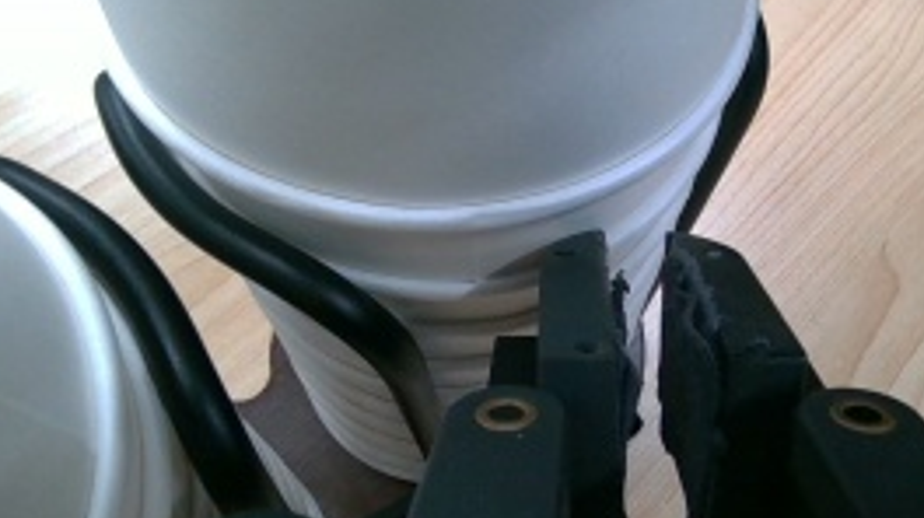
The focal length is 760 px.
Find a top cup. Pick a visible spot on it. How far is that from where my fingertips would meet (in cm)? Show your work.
Where the fingertips would meet: pixel (627, 300), depth ~ 11.2 cm
Top cup: pixel (439, 33), depth ~ 7.3 cm
Forward = object depth - fingertip depth = 7.3 - 11.2 = -3.9 cm
Right of the fingertips ~ -2.2 cm
Down from the fingertips ~ -2.7 cm
Straight-line distance = sqrt(forward**2 + right**2 + down**2) = sqrt((-3.9)**2 + (-2.2)**2 + (-2.7)**2) = 5.2 cm
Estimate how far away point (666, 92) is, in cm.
9.4
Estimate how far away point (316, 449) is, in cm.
21.0
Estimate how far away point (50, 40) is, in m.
0.275
